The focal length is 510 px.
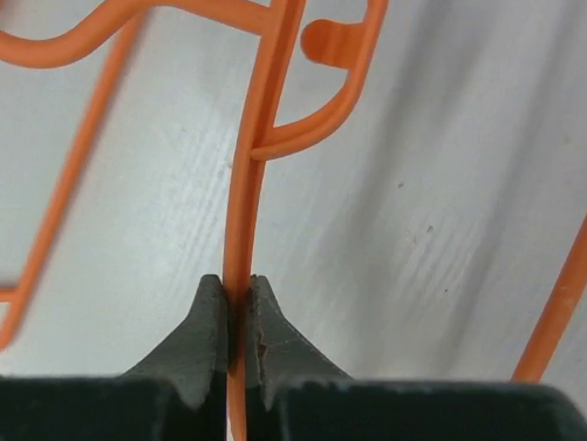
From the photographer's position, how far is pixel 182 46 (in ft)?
0.699

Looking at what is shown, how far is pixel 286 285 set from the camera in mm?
219

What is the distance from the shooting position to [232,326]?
101 millimetres

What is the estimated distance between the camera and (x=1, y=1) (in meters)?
0.223

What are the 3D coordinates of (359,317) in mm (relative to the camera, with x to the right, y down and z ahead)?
(27, 41, 215)

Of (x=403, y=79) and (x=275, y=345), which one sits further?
(x=403, y=79)

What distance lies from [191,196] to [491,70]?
0.129 metres

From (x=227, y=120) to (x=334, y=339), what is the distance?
4.08 inches

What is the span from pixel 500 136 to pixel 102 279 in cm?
18.1

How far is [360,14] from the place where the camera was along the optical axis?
20.1 centimetres

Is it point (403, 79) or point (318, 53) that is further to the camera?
point (403, 79)

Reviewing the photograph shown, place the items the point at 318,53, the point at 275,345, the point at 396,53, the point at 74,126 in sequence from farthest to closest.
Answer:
1. the point at 74,126
2. the point at 396,53
3. the point at 318,53
4. the point at 275,345

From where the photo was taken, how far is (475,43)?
19.6 cm

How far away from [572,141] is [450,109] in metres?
0.044

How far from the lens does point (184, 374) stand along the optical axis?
3.01 inches

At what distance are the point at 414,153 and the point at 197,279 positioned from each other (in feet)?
0.349

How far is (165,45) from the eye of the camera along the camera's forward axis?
0.214m

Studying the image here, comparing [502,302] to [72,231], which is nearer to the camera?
[502,302]

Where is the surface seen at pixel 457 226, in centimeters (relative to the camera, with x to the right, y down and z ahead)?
(6.3, 0.3, 20.5)

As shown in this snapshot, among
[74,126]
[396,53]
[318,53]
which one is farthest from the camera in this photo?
[74,126]

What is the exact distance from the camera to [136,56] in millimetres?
216

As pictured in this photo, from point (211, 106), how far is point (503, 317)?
146mm

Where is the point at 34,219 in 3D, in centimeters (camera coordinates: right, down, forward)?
(-12.6, 0.0, 23.4)
